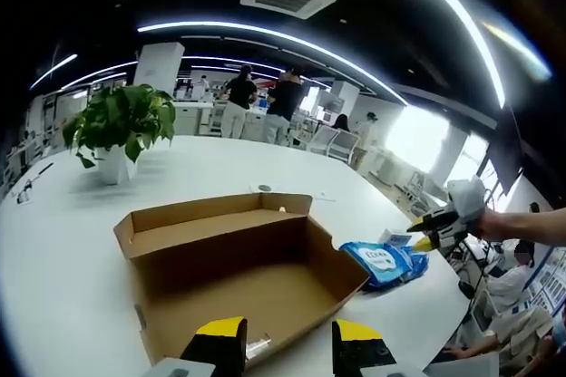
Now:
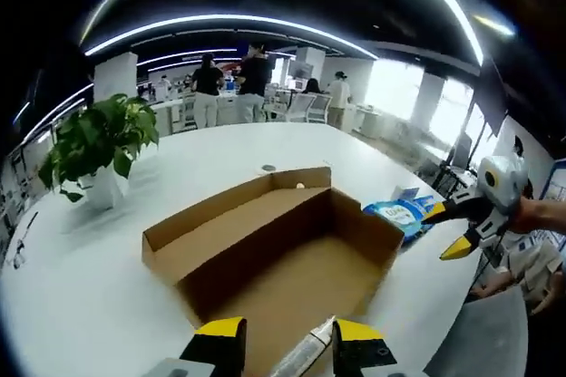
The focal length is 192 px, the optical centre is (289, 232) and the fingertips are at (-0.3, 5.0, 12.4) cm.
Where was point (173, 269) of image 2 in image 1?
[138, 248]
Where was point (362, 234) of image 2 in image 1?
[326, 267]
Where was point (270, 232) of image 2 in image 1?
[233, 242]
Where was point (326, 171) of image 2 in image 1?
[308, 199]
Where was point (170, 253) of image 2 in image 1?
[145, 236]
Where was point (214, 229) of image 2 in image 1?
[189, 227]
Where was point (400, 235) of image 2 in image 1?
[366, 274]
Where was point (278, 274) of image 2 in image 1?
[232, 285]
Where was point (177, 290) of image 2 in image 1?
[136, 270]
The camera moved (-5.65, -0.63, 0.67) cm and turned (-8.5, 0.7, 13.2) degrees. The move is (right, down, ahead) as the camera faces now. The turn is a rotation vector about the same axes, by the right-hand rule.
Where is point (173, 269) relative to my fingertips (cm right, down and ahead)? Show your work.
Same point in image 1: (138, 248)
Lens distortion: too large to triangulate
Depth ~ 18.5 cm
Right of the camera ~ -13.1 cm
Down from the camera ~ 4.2 cm
From the fingertips = (right, down, depth) - fingertips = (-13.1, 4.2, 18.5) - (-0.3, 5.0, 12.4) = (-12.8, -0.8, 6.1) cm
Would the fingertips close on that exact spot? no
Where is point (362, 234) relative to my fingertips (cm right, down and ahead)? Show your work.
Same point in image 1: (326, 267)
Lens distortion: too large to triangulate
Depth ~ 31.8 cm
Right of the camera ~ 12.7 cm
Down from the camera ~ 0.3 cm
From the fingertips = (right, down, depth) - fingertips = (12.7, 0.3, 31.8) - (-0.3, 5.0, 12.4) = (13.0, -4.7, 19.4) cm
Would the fingertips close on that exact spot? no
